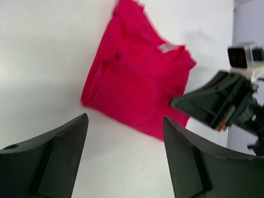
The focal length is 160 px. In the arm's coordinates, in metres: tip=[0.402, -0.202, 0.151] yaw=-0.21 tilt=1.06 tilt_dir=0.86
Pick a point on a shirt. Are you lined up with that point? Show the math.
Shirt: at (136, 86)
Going straight down, the gripper lands at: (72, 110)
Error right in the image: about 0.098 m
Error up in the image: about 0.039 m
Image right, in the arm's axes = (cos(yaw), sin(yaw)) = (cos(-0.21), sin(-0.21)) = (0.978, -0.208)
Image up, in the arm's axes = (-sin(yaw), cos(yaw)) = (0.208, 0.978)
Move = error right * image right + error up * image up = 0.098 * (0.978, -0.208) + 0.039 * (0.208, 0.978) = (0.104, 0.018) m
Target = tip + move = (0.402, -0.202) + (0.104, 0.018) = (0.506, -0.184) m
Distance to move = sqrt(0.104^2 + 0.018^2) = 0.106 m
Lined up (within 0.02 m)? 0.106 >= 0.02, so no
